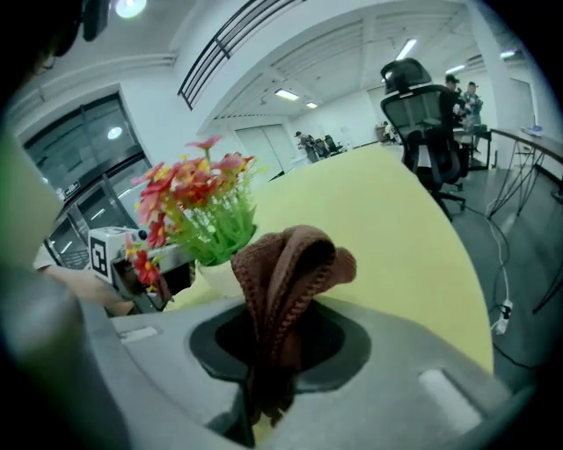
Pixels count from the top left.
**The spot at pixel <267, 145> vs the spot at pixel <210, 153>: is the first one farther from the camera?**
Yes

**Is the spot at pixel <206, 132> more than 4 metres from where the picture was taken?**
No

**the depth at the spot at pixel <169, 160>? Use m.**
1.97 metres

